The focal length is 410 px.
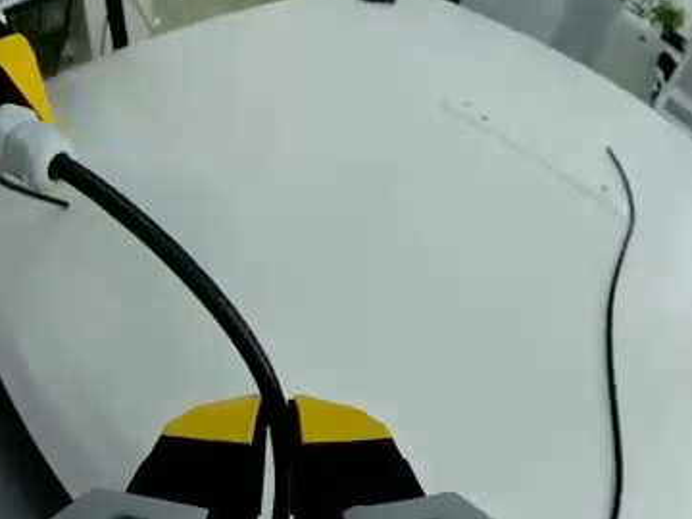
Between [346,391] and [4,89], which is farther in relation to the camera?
[346,391]

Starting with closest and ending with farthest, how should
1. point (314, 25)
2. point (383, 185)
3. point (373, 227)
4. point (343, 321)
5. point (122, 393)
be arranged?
point (122, 393) → point (343, 321) → point (373, 227) → point (383, 185) → point (314, 25)

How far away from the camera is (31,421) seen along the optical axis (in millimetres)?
193

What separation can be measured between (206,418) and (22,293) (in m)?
0.268

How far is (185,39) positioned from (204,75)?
0.489ft

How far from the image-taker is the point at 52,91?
0.415 meters

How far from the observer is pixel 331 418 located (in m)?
0.097

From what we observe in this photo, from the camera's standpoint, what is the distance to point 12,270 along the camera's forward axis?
0.254 metres

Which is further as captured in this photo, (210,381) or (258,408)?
(210,381)

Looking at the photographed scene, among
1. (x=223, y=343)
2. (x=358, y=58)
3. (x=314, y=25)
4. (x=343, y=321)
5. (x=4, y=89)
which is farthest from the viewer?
(x=314, y=25)

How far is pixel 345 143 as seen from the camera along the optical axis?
43.1cm

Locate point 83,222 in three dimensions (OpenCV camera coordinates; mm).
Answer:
(-226, -27, 300)

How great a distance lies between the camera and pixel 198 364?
25.2 centimetres

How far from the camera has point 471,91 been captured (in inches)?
22.76

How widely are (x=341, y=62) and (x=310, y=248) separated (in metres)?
0.371

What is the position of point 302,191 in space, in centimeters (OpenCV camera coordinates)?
(-4.0, -6.3, 37.3)

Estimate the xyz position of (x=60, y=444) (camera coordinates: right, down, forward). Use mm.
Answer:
(-169, 127, 191)

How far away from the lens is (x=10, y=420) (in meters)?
0.197

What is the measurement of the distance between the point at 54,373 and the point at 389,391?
0.749 feet

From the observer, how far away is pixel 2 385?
21.1 cm

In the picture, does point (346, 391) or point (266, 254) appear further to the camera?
point (266, 254)

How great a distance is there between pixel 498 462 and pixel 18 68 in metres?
0.340

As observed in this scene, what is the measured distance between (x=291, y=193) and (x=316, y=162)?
0.054 metres
